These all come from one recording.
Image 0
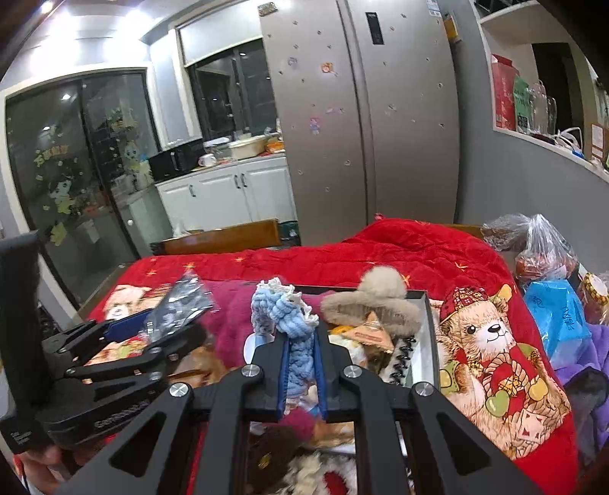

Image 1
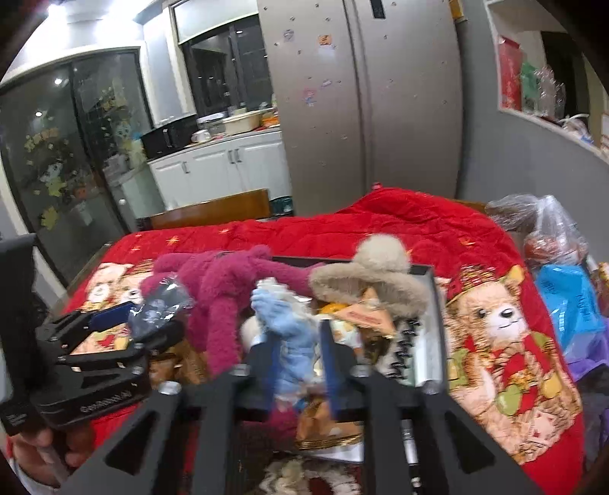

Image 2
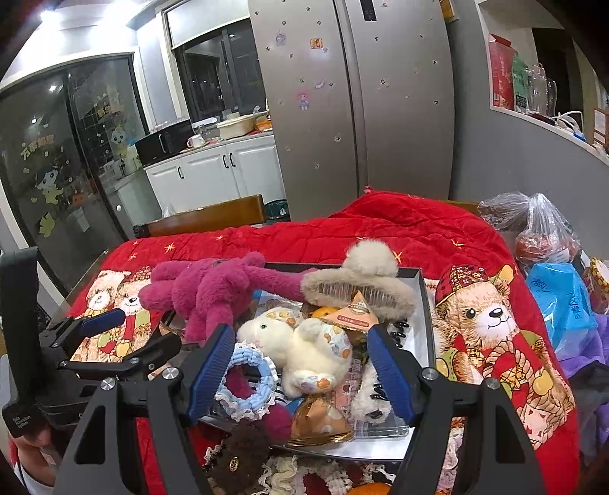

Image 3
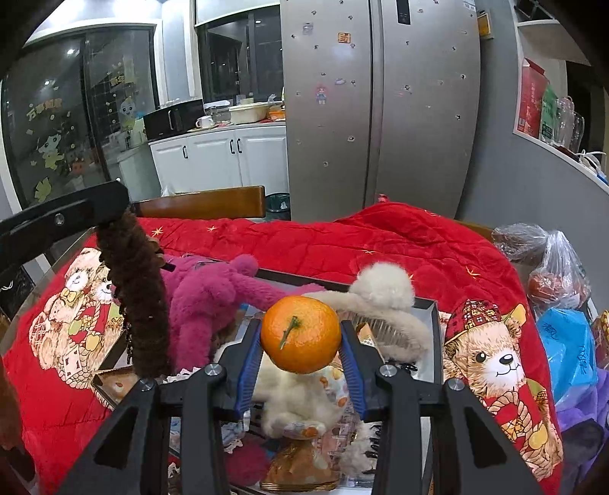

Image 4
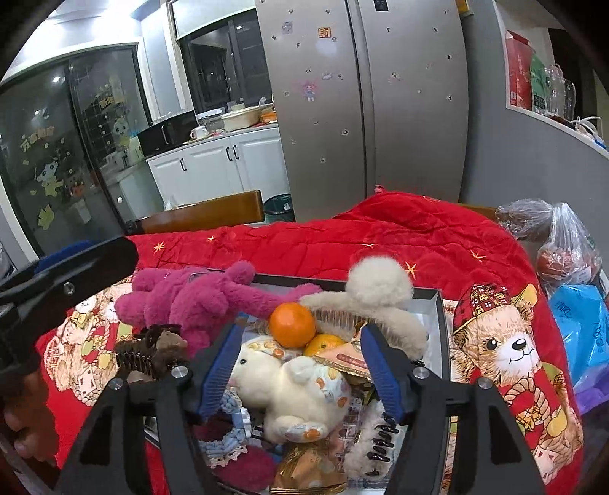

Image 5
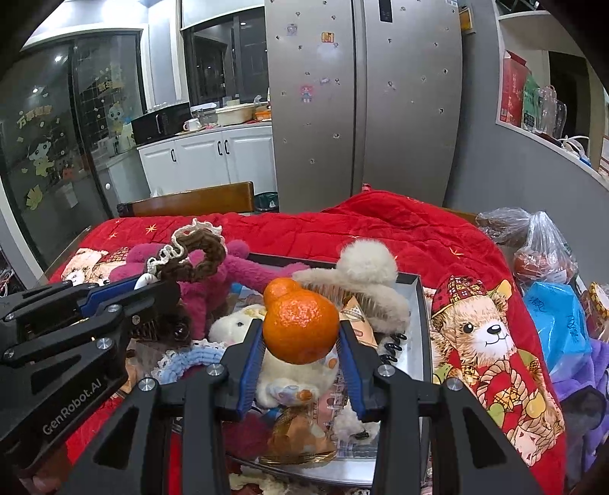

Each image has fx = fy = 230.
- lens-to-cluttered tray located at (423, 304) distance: 21 cm.
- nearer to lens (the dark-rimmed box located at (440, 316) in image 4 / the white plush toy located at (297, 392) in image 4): The white plush toy.
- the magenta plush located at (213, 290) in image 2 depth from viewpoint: 22 cm.
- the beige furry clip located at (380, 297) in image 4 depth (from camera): 17 cm.
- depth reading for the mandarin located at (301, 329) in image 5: 10 cm.
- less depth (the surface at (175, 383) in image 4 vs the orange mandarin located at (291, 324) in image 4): The surface at (175, 383) in image 4.
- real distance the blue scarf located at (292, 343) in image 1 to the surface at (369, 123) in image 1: 108 cm.
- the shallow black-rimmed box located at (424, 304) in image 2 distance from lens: 23 cm.
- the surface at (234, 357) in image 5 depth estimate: 9 cm.
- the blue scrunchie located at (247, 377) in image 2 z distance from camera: 18 cm.
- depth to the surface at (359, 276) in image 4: 19 cm.
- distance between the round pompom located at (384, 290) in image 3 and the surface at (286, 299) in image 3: 10 cm.
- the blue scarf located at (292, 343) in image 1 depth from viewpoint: 11 cm.
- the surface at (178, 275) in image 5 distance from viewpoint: 13 cm.
